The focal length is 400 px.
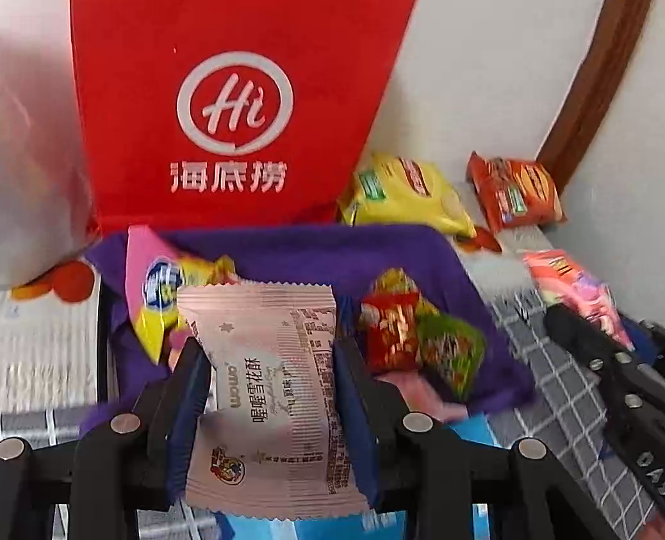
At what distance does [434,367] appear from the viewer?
0.324m

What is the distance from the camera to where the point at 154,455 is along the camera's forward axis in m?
0.066

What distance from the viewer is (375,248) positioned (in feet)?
1.314

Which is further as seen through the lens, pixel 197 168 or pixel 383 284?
pixel 383 284

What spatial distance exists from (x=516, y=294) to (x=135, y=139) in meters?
0.422

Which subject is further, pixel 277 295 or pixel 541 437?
pixel 541 437

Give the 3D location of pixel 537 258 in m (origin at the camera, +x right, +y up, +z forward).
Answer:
(0.100, 0.004, 0.173)

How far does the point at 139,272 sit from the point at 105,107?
11.9cm

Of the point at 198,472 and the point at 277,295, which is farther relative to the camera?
the point at 277,295

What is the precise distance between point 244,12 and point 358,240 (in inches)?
9.51

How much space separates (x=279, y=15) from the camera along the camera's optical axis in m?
0.210

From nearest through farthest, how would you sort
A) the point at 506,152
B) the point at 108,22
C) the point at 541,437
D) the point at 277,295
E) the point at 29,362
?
the point at 277,295 < the point at 108,22 < the point at 29,362 < the point at 541,437 < the point at 506,152

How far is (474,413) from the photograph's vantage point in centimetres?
28.1

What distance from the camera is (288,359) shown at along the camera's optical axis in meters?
0.109

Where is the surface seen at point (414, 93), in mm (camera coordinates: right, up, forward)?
(107, 212, 444)

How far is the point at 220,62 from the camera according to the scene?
0.736 feet

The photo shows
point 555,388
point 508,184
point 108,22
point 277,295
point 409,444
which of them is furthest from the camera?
point 508,184

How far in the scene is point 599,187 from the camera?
1.831 ft

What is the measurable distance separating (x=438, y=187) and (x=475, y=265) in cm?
10.6

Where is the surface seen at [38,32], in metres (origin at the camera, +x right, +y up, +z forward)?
(-0.244, 0.205, 0.220)

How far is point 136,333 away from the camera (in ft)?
0.879

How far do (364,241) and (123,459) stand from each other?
1.132 feet

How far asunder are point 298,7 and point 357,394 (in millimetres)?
229
